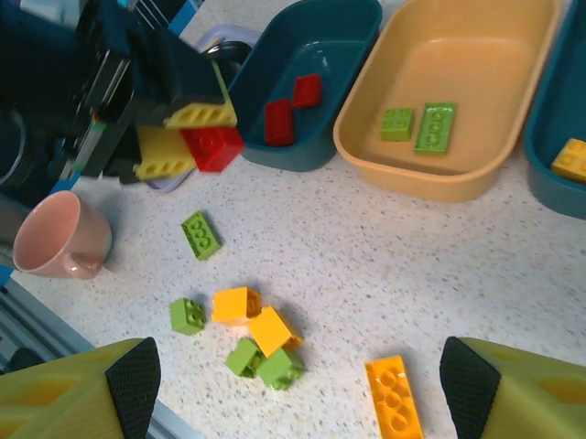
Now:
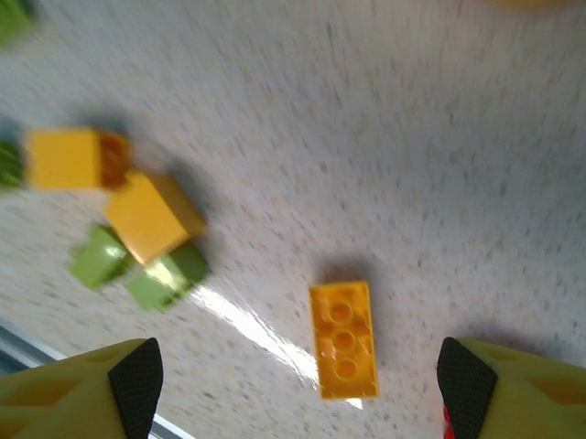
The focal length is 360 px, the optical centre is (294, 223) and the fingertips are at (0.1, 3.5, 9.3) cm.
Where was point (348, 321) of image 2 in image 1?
[394, 385]
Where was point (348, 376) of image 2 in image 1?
[400, 429]
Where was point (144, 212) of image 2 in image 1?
[268, 325]
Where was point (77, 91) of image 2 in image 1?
[236, 275]
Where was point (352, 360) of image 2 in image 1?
[401, 416]
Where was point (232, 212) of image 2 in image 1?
[318, 330]
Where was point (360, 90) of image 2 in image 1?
[383, 253]
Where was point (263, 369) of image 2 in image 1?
out of view
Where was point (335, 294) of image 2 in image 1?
[383, 366]
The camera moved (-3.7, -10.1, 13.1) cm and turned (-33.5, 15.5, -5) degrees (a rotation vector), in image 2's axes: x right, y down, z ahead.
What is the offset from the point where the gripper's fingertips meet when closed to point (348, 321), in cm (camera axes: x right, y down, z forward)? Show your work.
Same point in image 1: (394, 385)
Lens distortion: small
Without the rotation = (394, 385) rotated by (33.5, -15.5, 5) degrees = (284, 165)
Shift in y = 165 − 321 = -156 px
Pixels from centre = 165 − 223 = -58 px
Depth = (focal length × move down − pixels from centre × move ahead) ÷ shift = (360 × (-10.1) − (-58) × 13.1) ÷ (-156) = (-3636 − (-759.8)) ÷ (-156) = -2876.2 ÷ (-156) = 18.4 cm
Right of the camera = (x − centre x) × depth ÷ focal length = (348 − 294) × 18.4 ÷ 360 = 2.8 cm
Down from the camera = (y − centre y) × depth ÷ focal length = (321 − 223) × 18.4 ÷ 360 = 5.0 cm
From the fingertips = (right, down, depth) − fingertips = (2.8, 5.0, 18.4) − (0.1, 3.5, 9.3) = (2.7, 1.5, 9.1) cm
Is that point where the fingertips would close? no
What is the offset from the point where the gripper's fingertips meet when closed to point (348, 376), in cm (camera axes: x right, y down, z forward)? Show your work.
Same point in image 1: (400, 429)
Lens distortion: small
Without the rotation = (400, 429) rotated by (33.5, -15.5, 5) degrees = (284, 199)
Shift in y = 199 − 376 = -177 px
Pixels from centre = 199 − 223 = -24 px
Depth = (focal length × move down − pixels from centre × move ahead) ÷ shift = (360 × (-10.1) − (-24) × 13.1) ÷ (-177) = (-3636 − (-314.4)) ÷ (-177) = -3321.6 ÷ (-177) = 18.8 cm
Right of the camera = (x − centre x) × depth ÷ focal length = (348 − 294) × 18.8 ÷ 360 = 2.8 cm
Down from the camera = (y − centre y) × depth ÷ focal length = (376 − 223) × 18.8 ÷ 360 = 8.0 cm
From the fingertips = (right, down, depth) − fingertips = (2.8, 8.0, 18.8) − (0.1, 3.5, 9.3) = (2.7, 4.5, 9.5) cm
Is that point where the fingertips would close? no
